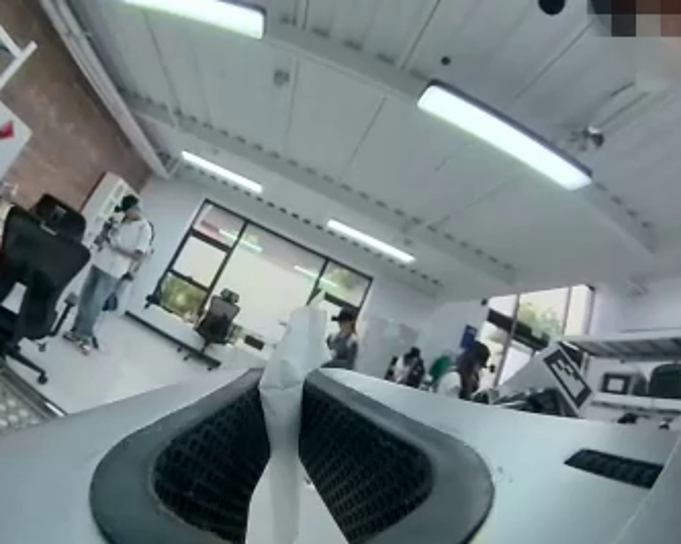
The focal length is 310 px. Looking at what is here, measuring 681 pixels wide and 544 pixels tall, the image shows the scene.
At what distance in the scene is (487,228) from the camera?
334.1 cm

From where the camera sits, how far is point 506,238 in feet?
11.138

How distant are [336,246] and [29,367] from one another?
15.195ft

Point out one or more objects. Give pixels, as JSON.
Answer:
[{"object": "white wrapped straw", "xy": [279, 444]}]

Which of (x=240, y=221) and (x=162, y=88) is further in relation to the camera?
(x=240, y=221)

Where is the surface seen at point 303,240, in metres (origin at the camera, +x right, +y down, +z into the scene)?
(-0.621, -0.539, 5.306)

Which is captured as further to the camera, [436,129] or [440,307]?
[440,307]

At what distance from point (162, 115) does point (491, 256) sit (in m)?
4.604

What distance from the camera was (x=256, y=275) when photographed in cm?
510.9

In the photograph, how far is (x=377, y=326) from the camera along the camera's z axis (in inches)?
200.68

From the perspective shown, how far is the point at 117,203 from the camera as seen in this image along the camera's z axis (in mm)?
3609

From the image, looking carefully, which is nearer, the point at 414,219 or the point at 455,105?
the point at 455,105

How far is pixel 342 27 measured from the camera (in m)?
1.589

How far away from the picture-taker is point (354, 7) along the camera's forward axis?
143.3cm

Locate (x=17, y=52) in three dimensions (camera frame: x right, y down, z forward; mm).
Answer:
(-2157, -1450, 1064)

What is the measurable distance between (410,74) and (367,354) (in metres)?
4.095

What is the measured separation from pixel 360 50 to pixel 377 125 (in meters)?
0.749

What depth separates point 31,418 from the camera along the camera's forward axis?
1.597 feet
